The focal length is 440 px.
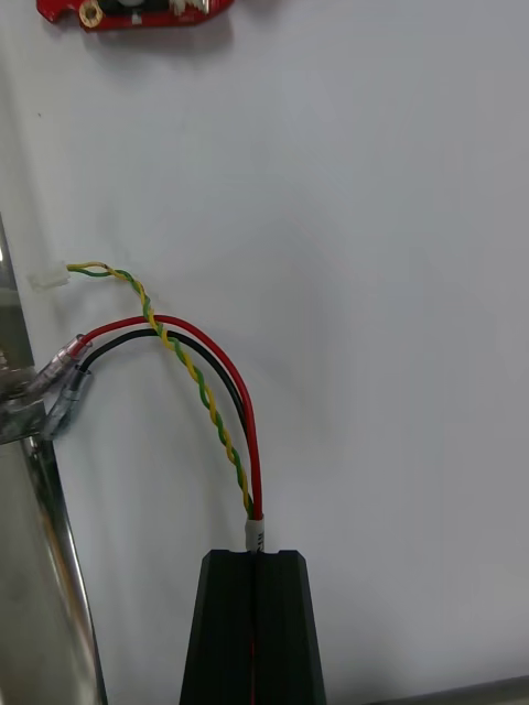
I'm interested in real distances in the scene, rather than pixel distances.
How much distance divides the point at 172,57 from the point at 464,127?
3.14 inches

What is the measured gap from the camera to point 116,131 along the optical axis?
0.116m

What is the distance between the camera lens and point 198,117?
0.115 m

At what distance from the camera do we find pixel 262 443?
0.128 m

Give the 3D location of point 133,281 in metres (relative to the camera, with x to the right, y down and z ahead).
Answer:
(-0.034, -0.020, 0.121)

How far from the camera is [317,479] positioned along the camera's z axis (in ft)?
0.426

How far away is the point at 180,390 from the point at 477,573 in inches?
4.28

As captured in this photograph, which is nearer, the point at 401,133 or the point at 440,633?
the point at 401,133

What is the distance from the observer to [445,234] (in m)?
0.120

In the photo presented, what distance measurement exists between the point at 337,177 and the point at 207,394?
0.070 m

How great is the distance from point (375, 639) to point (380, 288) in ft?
0.362

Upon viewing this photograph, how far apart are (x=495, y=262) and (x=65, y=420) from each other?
0.131 m

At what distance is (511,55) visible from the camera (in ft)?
0.371

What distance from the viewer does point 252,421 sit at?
0.394ft

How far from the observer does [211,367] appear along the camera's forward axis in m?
0.124

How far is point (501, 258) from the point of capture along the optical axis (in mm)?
121

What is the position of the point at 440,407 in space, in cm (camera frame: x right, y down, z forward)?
(5.4, 1.6, 12.7)

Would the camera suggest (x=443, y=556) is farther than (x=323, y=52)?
Yes

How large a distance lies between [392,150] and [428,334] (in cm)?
5.1

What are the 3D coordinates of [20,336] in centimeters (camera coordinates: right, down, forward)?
(-6.7, -0.4, 12.3)
